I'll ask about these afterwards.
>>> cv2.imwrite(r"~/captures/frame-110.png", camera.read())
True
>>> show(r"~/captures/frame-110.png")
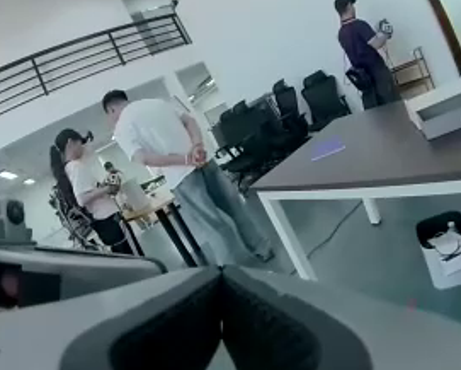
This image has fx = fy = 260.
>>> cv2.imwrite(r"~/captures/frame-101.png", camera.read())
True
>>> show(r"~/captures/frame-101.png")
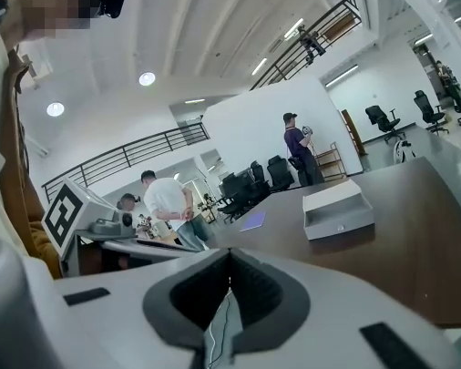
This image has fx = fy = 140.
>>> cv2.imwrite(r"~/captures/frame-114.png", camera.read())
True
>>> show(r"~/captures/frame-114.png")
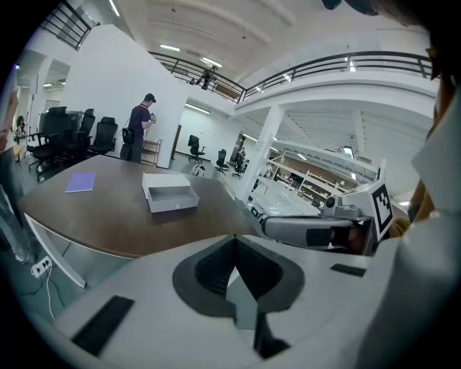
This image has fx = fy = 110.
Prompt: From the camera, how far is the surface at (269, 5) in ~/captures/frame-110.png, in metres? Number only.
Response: 3.27

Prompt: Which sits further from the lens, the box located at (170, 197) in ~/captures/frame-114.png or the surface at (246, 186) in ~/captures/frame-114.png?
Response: surface at (246, 186) in ~/captures/frame-114.png

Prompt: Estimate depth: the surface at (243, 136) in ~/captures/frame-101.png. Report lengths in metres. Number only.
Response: 3.94

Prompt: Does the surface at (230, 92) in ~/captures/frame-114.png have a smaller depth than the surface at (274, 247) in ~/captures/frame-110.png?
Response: No.

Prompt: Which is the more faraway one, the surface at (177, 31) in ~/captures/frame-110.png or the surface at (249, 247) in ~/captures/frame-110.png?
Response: surface at (177, 31) in ~/captures/frame-110.png

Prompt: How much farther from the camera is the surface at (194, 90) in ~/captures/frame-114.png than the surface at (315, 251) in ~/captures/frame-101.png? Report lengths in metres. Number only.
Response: 2.76

